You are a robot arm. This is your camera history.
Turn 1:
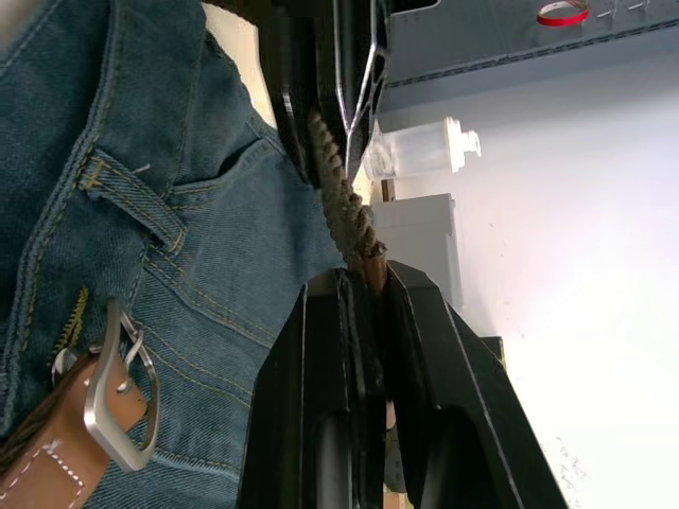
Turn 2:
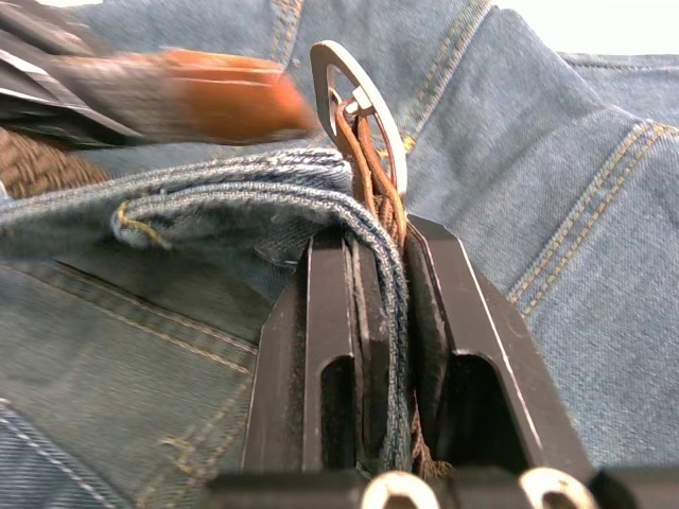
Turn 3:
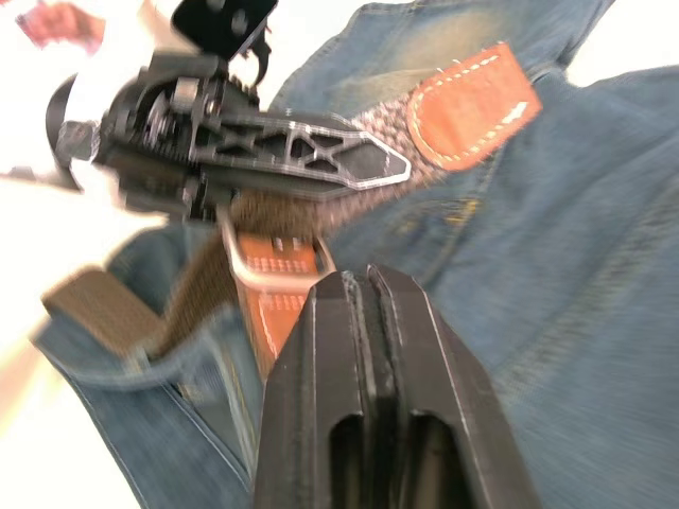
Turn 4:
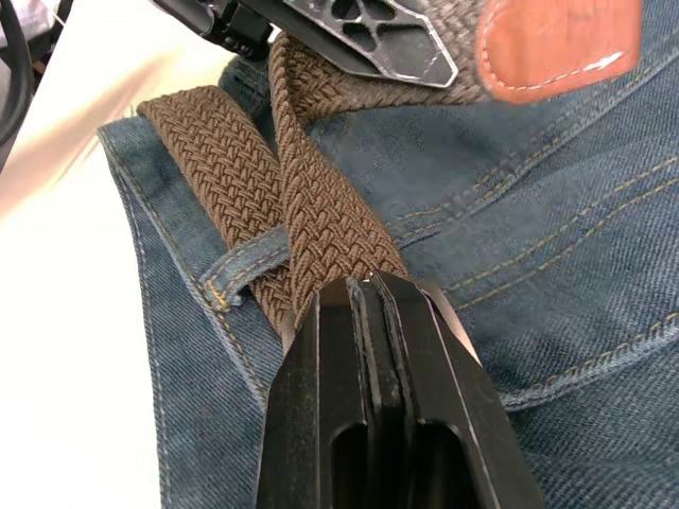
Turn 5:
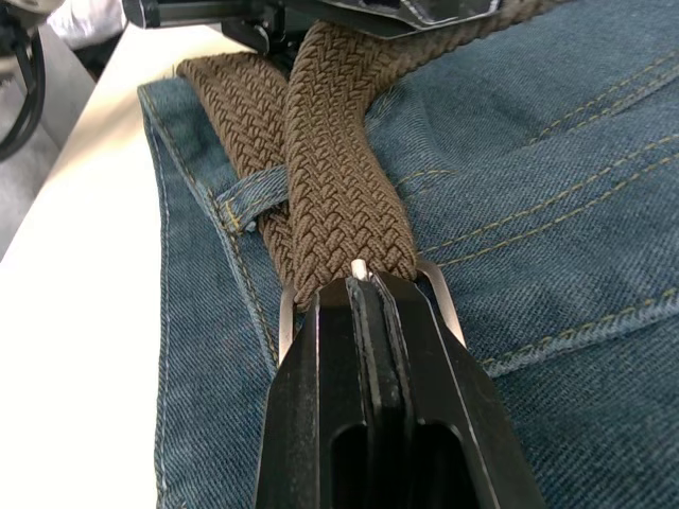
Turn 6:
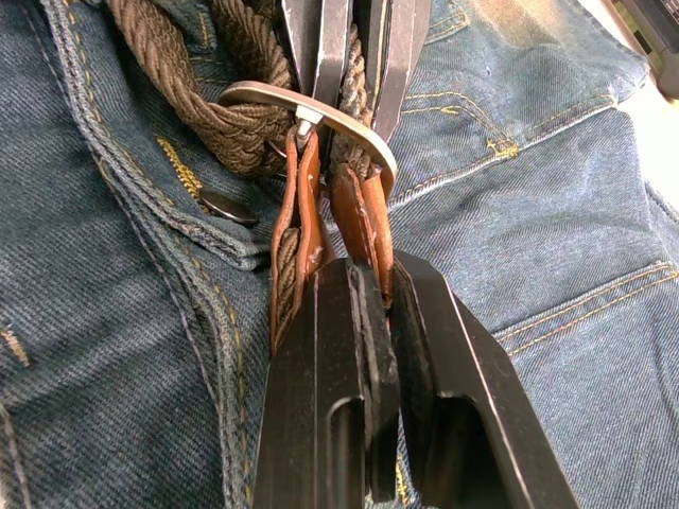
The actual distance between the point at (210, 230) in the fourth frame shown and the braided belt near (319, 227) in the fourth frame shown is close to 4.7 cm.
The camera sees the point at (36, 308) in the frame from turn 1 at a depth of 11.5 cm.
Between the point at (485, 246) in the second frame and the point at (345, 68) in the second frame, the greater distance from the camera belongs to the point at (485, 246) in the second frame.
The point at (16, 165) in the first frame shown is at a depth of 11.8 cm.
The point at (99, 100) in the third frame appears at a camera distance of 14.5 cm.
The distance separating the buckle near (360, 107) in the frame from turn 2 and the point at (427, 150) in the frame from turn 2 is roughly 10.0 cm.
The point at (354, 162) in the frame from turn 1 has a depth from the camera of 12.7 cm.
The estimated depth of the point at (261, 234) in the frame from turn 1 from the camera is 27.4 cm.
